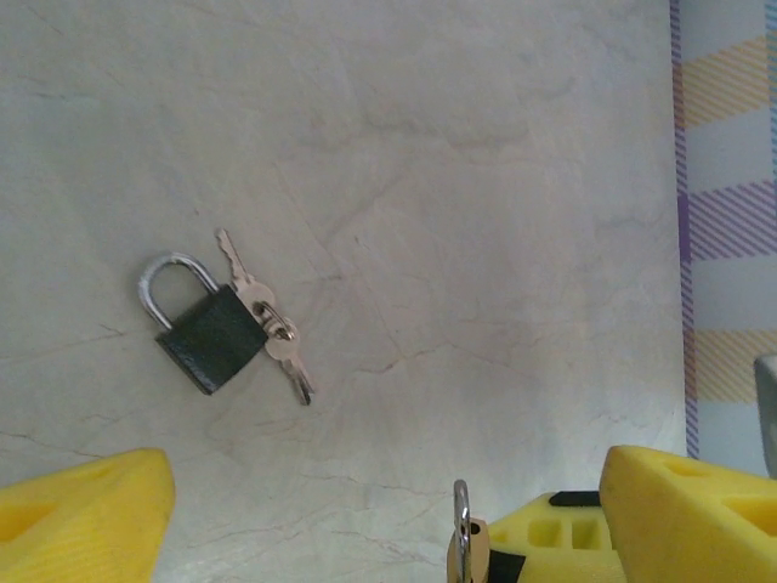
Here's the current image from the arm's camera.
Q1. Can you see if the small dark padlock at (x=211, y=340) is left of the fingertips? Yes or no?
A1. Yes

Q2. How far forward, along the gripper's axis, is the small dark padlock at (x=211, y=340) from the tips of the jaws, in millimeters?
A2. Approx. 79 mm

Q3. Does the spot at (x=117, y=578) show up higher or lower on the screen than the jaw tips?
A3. Lower

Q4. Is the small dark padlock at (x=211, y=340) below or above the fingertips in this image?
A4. Above

